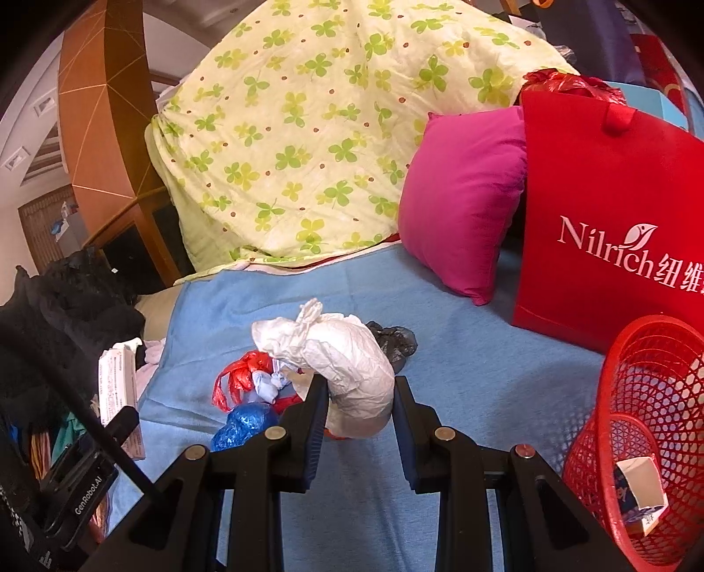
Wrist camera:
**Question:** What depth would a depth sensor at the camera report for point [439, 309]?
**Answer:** 44.5 centimeters

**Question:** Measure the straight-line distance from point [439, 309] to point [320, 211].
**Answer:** 58.5 centimeters

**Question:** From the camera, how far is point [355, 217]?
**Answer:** 83.8 centimeters

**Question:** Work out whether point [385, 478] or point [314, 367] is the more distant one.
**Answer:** point [385, 478]

